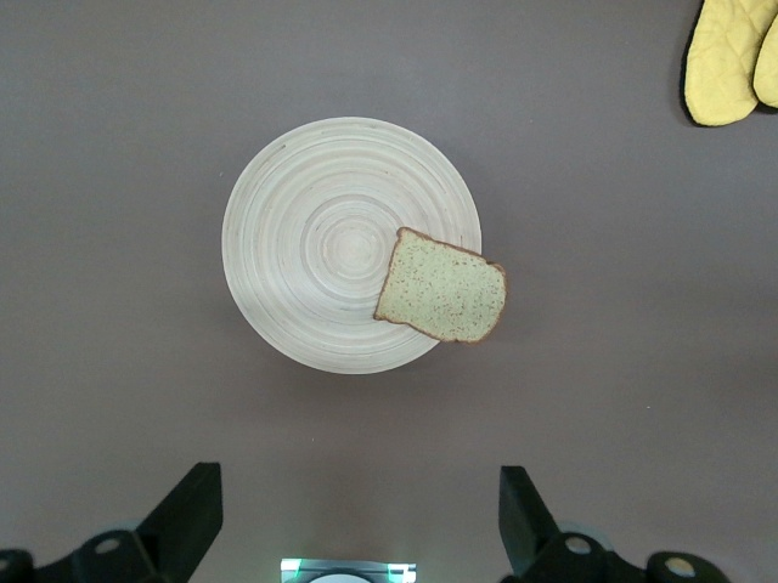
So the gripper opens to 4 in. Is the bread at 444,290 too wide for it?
Yes.
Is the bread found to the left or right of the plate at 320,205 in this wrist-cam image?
Right.
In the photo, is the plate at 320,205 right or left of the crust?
Left.
